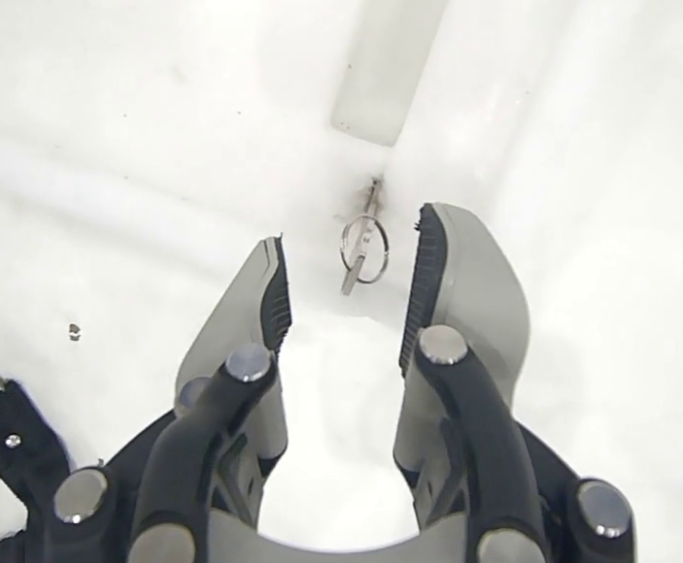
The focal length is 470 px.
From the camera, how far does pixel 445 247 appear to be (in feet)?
0.324

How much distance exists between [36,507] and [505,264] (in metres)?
0.281

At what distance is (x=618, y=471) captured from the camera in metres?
0.215

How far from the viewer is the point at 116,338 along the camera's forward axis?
228 millimetres

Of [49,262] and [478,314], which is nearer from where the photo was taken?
[478,314]

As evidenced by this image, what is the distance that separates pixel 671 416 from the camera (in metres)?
0.200

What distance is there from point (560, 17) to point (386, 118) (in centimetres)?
5.8

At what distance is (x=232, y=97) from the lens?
147mm

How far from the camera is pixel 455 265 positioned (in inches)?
3.74

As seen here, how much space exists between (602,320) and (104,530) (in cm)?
18.7

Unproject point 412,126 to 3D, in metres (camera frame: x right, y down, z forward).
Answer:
(0.022, -0.049, 0.143)

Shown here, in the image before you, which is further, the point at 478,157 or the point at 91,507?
the point at 478,157

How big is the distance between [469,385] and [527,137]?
8.8 cm

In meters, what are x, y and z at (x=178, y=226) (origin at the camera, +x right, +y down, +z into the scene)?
(-0.055, -0.019, 0.155)

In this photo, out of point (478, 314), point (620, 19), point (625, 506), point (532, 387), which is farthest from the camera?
point (532, 387)

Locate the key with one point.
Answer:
(353,275)

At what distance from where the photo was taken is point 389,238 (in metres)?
0.155

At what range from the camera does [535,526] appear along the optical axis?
0.065 metres
